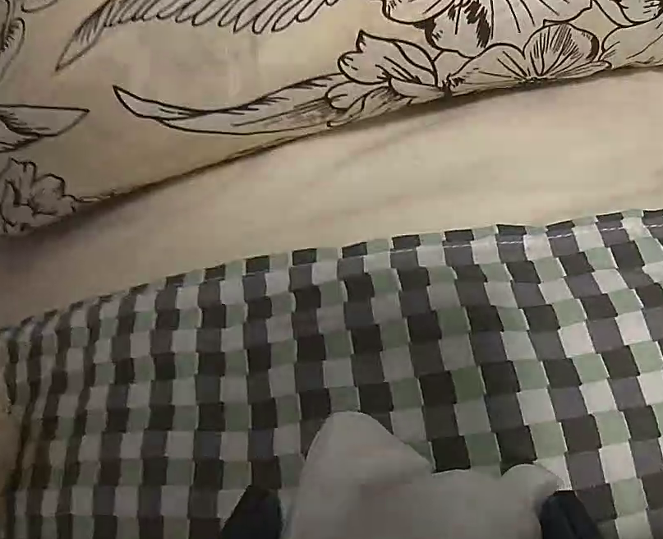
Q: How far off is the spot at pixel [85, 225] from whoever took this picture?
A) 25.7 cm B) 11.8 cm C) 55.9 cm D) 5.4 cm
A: A
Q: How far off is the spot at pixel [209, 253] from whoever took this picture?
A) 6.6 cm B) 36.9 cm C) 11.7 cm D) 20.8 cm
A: D
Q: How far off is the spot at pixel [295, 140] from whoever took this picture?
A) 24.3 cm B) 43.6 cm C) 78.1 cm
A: A
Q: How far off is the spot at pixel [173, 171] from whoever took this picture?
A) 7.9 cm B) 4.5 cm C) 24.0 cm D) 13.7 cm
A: C
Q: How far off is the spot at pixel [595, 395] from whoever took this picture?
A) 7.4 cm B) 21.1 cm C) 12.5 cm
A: C
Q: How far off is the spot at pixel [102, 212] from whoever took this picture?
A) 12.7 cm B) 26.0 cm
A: B
